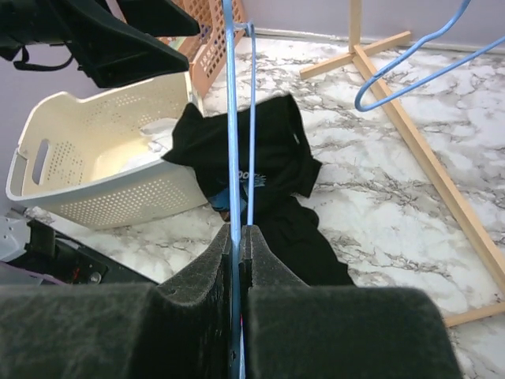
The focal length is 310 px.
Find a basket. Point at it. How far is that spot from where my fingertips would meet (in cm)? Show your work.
Where the fingertips would meet: at (239, 229), depth ~ 14.9 cm
Basket: at (83, 140), depth ~ 76.2 cm
Ahead = object depth - fingertip depth = 76.2 - 14.9 = 61.3 cm
Right of the fingertips ~ -41.5 cm
Down from the fingertips ~ -14.4 cm
Distance = sqrt(ahead**2 + right**2 + down**2) = sqrt(61.3**2 + (-41.5)**2 + (-14.4)**2) = 75.4 cm
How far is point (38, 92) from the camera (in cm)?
78.8
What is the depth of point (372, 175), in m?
0.606
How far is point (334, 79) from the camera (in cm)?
74.7
